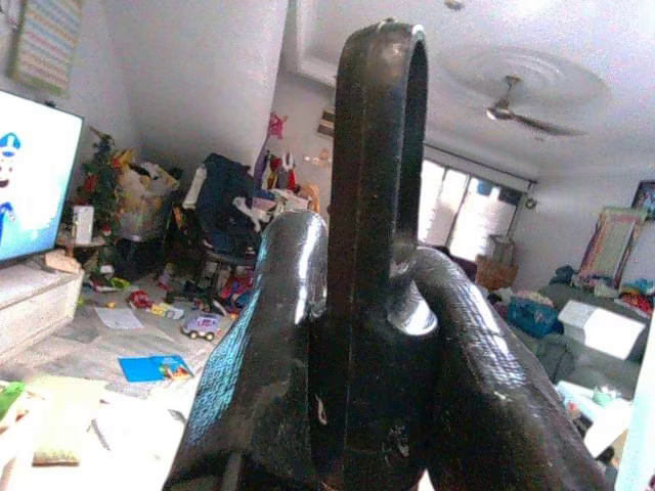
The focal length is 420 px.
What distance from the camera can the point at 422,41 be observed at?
0.065 meters

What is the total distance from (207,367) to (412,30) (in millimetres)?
60

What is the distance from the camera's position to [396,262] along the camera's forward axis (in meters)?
0.061

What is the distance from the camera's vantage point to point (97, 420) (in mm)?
1402

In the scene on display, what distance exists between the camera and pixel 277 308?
6.8cm

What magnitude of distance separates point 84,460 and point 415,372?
1.517m

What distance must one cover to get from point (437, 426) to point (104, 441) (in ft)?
5.174

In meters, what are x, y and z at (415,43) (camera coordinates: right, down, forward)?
(0.013, -0.031, 0.063)

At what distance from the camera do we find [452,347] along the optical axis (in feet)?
0.208

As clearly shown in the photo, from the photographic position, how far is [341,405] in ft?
0.212

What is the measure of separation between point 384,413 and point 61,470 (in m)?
1.485

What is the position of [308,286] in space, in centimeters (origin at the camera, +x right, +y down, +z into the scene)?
(-0.4, 0.7, 7.4)

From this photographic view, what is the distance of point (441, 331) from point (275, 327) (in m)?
0.026

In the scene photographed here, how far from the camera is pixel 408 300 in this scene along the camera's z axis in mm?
65

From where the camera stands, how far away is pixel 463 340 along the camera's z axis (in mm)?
63

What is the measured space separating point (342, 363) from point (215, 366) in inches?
0.74

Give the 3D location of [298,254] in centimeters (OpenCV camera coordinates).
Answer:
(-0.6, 0.2, 8.2)

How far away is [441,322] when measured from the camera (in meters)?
0.066
